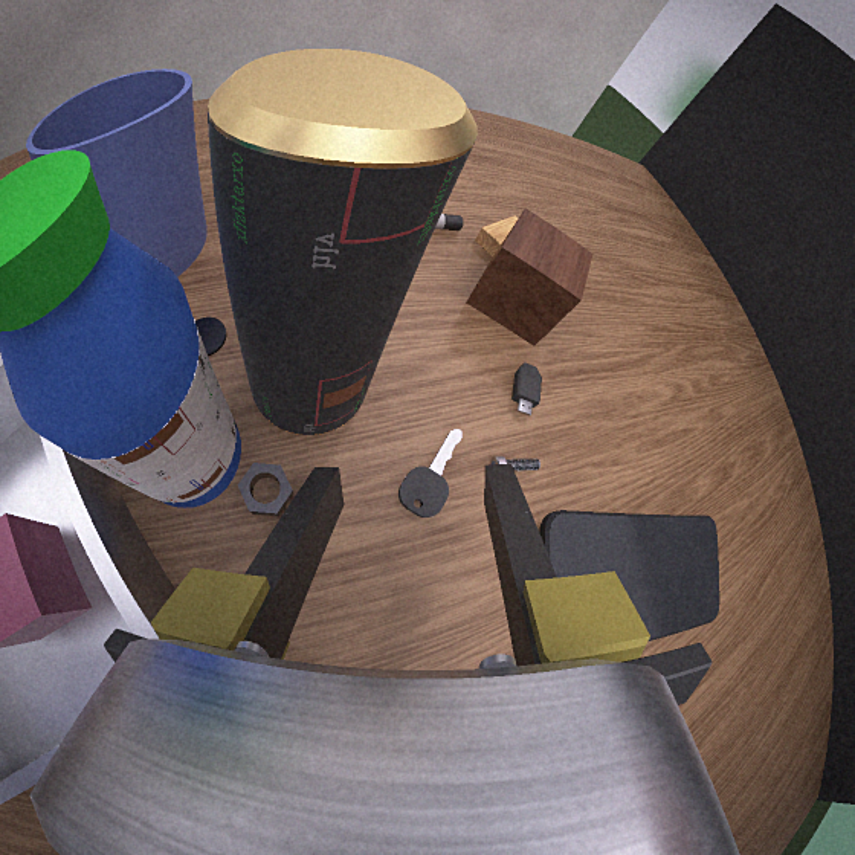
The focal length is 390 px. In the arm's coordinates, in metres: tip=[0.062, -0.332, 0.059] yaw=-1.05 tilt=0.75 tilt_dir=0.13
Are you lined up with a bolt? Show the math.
Bolt: pixel (518, 464)
Going straight down, the gripper lands at: (390, 500)
Offset right in the picture: about 0.060 m
Offset up in the picture: about 0.018 m
Picture right, in the arm's axes = (cos(yaw), sin(yaw)) = (cos(-1.05), sin(-1.05)) = (0.498, -0.867)
Picture up, in the arm's axes = (-sin(yaw), cos(yaw)) = (0.867, 0.498)
Move = offset right * picture right + offset up * picture up = 0.060 * (0.498, -0.867) + 0.018 * (0.867, 0.498) = (0.045, -0.043) m
Target = tip + move = (0.062, -0.332) + (0.045, -0.043) = (0.107, -0.375) m
Distance to move = sqrt(0.045^2 + (-0.043)^2) = 0.062 m
Lined up (within 0.02 m)? 0.062 >= 0.02, so no
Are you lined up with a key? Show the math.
Key: pixel (429, 481)
Going straight down, the gripper lands at: (390, 500)
Offset right in the picture: about 0.017 m
Offset up in the picture: about 0.009 m
Picture right, in the arm's axes = (cos(yaw), sin(yaw)) = (cos(-1.05), sin(-1.05)) = (0.498, -0.867)
Picture up, in the arm's axes = (-sin(yaw), cos(yaw)) = (0.867, 0.498)
Move = offset right * picture right + offset up * picture up = 0.017 * (0.498, -0.867) + 0.009 * (0.867, 0.498) = (0.016, -0.010) m
Target = tip + move = (0.062, -0.332) + (0.016, -0.010) = (0.078, -0.342) m
Distance to move = sqrt(0.016^2 + (-0.010)^2) = 0.019 m
Lined up (within 0.02 m)? 0.019 < 0.02, so yes
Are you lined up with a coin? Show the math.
Coin: pixel (211, 333)
Going straight down, the gripper lands at: (390, 500)
Offset right in the picture: about -0.091 m
Offset up in the picture: about 0.071 m
Picture right, in the arm's axes = (cos(yaw), sin(yaw)) = (cos(-1.05), sin(-1.05)) = (0.498, -0.867)
Picture up, in the arm's axes = (-sin(yaw), cos(yaw)) = (0.867, 0.498)
Move = offset right * picture right + offset up * picture up = -0.091 * (0.498, -0.867) + 0.071 * (0.867, 0.498) = (0.016, 0.114) m
Target = tip + move = (0.062, -0.332) + (0.016, 0.114) = (0.078, -0.218) m
Distance to move = sqrt(0.016^2 + 0.114^2) = 0.115 m
Lined up (within 0.02 m)? 0.115 >= 0.02, so no
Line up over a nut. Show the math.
Nut: pixel (258, 475)
Going straight down, the gripper lands at: (390, 500)
Offset right in the picture: about -0.056 m
Offset up in the picture: about 0.005 m
Picture right, in the arm's axes = (cos(yaw), sin(yaw)) = (cos(-1.05), sin(-1.05)) = (0.498, -0.867)
Picture up, in the arm's axes = (-sin(yaw), cos(yaw)) = (0.867, 0.498)
Move = offset right * picture right + offset up * picture up = -0.056 * (0.498, -0.867) + 0.005 * (0.867, 0.498) = (-0.024, 0.051) m
Target = tip + move = (0.062, -0.332) + (-0.024, 0.051) = (0.038, -0.281) m
Distance to move = sqrt((-0.024)^2 + 0.051^2) = 0.056 m
Lined up before the move (within 0.02 m)? 0.056 >= 0.02, so no
